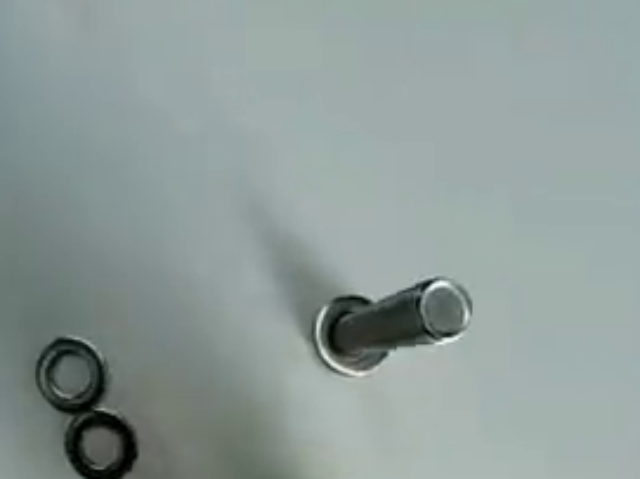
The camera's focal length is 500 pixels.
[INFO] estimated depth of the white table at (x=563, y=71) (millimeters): 167
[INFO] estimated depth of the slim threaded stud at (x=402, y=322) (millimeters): 76
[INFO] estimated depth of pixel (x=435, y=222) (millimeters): 139
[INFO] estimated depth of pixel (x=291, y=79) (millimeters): 142
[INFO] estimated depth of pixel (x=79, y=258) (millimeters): 119
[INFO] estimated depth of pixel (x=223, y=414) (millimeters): 116
